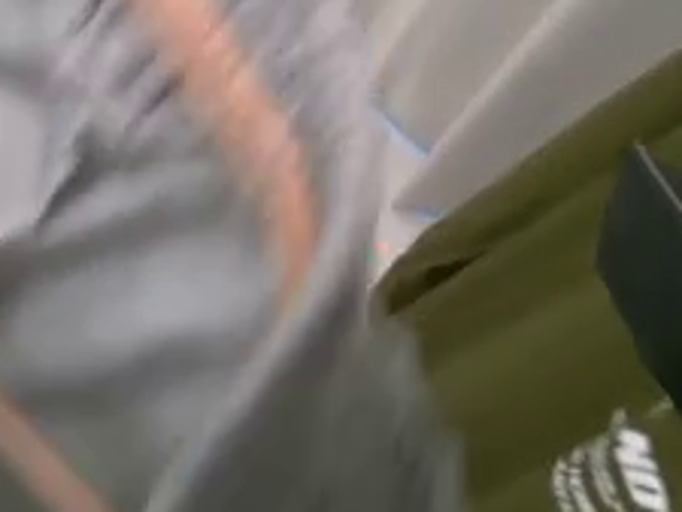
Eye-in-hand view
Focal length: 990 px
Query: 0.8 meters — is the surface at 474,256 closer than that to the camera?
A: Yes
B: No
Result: A
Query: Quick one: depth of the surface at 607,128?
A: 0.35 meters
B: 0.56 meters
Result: B
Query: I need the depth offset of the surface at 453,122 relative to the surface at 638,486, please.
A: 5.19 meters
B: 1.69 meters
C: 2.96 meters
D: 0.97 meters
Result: D
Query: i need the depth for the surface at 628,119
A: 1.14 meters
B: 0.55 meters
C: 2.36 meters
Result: B
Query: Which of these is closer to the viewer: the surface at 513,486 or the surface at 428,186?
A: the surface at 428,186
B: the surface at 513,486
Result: B
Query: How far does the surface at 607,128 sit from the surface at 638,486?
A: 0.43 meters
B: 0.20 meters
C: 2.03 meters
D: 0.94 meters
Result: B
